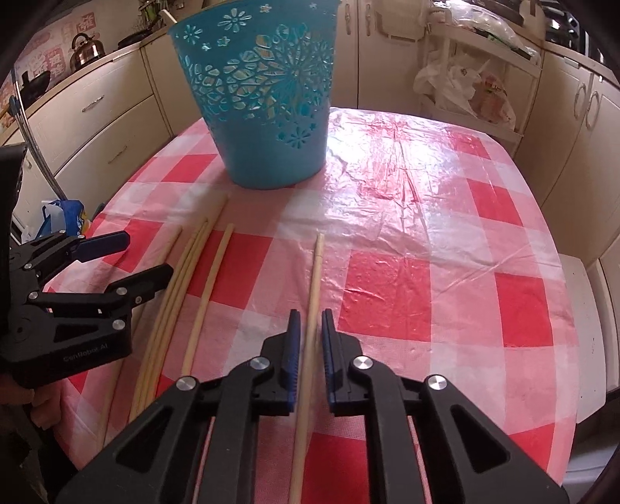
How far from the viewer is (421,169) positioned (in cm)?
20.5

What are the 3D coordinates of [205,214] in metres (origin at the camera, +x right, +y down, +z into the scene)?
(-0.090, -0.038, 0.186)

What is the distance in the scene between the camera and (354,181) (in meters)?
0.20

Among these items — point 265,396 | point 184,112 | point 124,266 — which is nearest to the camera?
point 265,396

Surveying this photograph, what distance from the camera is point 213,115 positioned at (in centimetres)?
14.1

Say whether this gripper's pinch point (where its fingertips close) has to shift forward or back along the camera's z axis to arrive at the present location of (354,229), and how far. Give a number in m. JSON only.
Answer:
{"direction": "forward", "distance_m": 0.037}

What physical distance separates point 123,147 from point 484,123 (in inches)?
61.74

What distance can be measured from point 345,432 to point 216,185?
22.3 cm

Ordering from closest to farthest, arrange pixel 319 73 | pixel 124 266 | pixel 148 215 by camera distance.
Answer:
1. pixel 319 73
2. pixel 124 266
3. pixel 148 215

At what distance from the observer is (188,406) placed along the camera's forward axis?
5.5 cm

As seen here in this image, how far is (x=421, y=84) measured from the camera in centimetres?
53.9

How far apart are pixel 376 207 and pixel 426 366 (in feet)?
0.40

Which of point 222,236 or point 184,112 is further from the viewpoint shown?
point 184,112

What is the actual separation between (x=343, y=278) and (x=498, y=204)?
0.18 metres

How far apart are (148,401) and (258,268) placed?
0.379ft

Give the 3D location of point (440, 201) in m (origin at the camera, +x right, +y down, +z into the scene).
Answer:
(0.110, -0.050, 0.179)

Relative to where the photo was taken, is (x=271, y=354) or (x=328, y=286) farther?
(x=328, y=286)

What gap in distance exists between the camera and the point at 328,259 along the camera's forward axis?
6.06 inches

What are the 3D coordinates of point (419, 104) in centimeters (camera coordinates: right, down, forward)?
(39.7, -57.1, 67.7)

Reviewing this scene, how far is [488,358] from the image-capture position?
103mm

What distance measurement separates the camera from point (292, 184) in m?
0.20

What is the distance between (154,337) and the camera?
0.12 m

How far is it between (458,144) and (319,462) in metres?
0.34

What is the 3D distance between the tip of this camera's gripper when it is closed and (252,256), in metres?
0.06

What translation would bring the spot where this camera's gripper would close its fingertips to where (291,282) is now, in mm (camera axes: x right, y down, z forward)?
(-13, -23, 17)

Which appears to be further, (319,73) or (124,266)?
(124,266)

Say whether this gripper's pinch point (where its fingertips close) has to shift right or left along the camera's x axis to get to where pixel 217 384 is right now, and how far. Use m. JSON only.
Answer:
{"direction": "left", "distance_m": 0.035}
